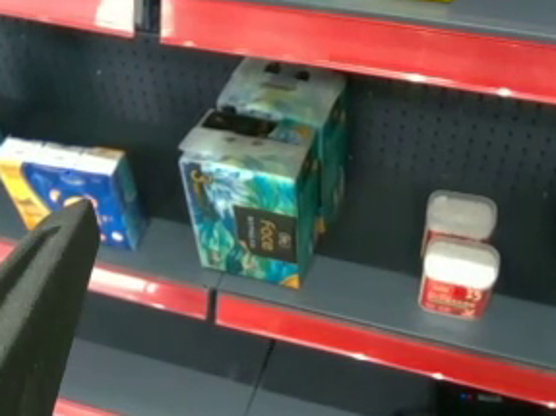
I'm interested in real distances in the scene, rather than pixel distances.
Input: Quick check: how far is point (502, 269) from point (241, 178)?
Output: Approximately 36.2 cm.
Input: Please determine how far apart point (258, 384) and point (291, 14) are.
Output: Somewhere around 70.0 cm.
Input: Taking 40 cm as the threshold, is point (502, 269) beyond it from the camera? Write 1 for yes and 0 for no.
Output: 1
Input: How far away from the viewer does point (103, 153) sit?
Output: Point (103, 153) sits about 74.7 cm away.
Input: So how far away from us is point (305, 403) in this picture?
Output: Somewhere near 101.0 cm.
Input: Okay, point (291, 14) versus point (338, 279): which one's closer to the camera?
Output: Should be point (291, 14).
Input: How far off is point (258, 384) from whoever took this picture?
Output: Roughly 103.1 cm from the viewpoint.
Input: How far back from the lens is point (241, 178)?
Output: The depth is 65.8 cm.
